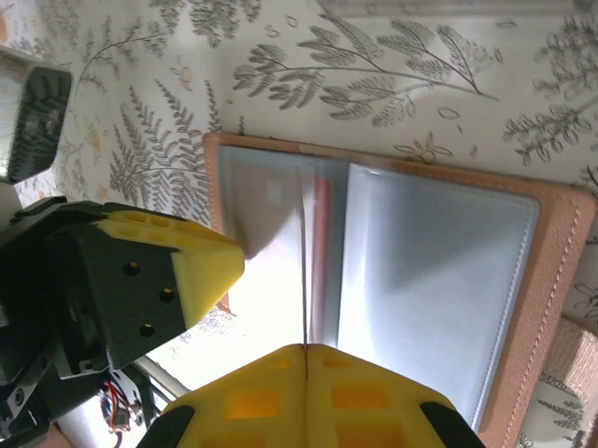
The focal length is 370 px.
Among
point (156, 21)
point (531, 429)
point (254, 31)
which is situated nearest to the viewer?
point (531, 429)

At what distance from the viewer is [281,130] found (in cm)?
15.9

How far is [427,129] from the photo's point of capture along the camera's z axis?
0.121 meters

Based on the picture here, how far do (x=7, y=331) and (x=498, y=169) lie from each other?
0.166m

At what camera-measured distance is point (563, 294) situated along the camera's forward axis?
0.345 ft

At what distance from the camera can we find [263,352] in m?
0.218

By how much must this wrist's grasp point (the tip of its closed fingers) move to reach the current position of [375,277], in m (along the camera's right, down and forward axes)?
(0.027, -0.015, 0.045)

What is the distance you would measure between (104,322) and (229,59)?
124 mm

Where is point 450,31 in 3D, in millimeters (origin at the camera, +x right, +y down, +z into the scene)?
(45, -58, 108)

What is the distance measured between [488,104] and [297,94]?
7.2 cm

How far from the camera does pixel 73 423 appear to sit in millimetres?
602

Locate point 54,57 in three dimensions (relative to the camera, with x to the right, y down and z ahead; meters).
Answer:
(-0.185, -0.125, 0.270)

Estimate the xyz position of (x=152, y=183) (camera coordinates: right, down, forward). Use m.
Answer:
(-0.097, -0.026, 0.238)

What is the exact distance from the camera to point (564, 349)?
0.113 m

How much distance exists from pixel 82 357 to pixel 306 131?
0.134m

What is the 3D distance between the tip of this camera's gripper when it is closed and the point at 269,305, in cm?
9.8

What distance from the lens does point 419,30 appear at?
0.114 metres

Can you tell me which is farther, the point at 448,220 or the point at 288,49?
the point at 288,49

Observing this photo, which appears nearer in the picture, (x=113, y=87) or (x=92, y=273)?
(x=92, y=273)

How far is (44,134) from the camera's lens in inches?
5.50

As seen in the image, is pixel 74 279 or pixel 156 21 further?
pixel 156 21

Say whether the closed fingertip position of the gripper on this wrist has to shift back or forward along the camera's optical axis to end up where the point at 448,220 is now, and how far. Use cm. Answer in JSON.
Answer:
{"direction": "forward", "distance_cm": 2.2}

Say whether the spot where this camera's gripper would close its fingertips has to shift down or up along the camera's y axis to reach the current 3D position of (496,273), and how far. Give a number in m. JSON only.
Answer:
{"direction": "up", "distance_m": 0.020}

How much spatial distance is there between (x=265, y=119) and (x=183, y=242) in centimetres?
6.5

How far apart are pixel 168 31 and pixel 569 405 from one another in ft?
0.762

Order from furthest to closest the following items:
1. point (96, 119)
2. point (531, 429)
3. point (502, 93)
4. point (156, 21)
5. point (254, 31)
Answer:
point (96, 119)
point (156, 21)
point (254, 31)
point (531, 429)
point (502, 93)

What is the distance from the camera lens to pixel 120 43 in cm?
21.4
